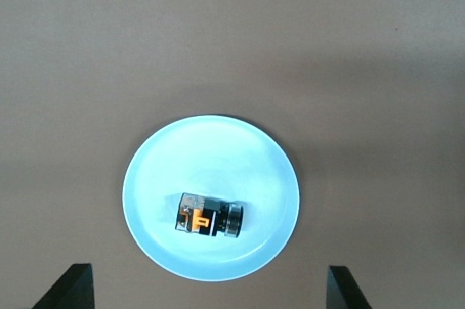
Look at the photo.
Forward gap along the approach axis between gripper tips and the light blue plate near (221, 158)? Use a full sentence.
The forward distance from the fingertips along the tool axis to the light blue plate near (221, 158) is 0.260 meters.
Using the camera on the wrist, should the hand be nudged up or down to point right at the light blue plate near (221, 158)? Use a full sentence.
To line up on the light blue plate near (221, 158), the camera view shows the gripper should go up.
